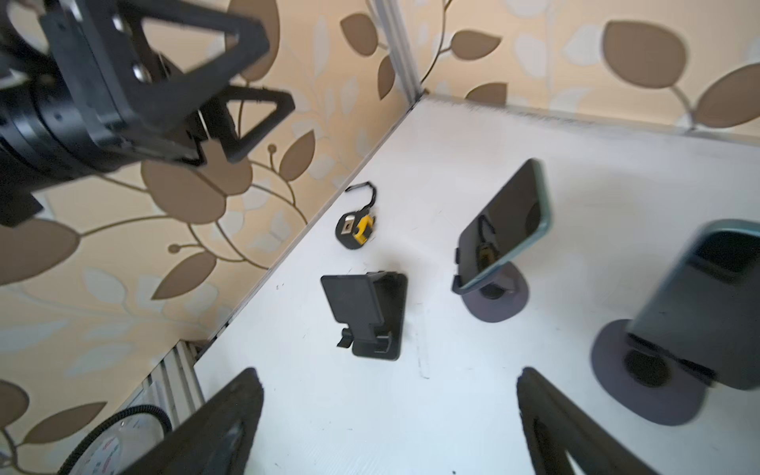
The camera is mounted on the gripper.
1. If the arms must not cross, with one working from the image's left and the other from its right, which object goes to the left arm, the teal-edged phone at (506, 226) or the blurred dark phone at (699, 304)?
the teal-edged phone
2. Which is horizontally closer to the image's left edge, the blurred dark phone at (699, 304) or the teal-edged phone at (506, 226)?
the teal-edged phone
3. Viewing this photo on a small screen that starts at the top and scrolls down, which of the teal-edged phone at (506, 226) or the blurred dark phone at (699, 304) comes into view last?
the blurred dark phone
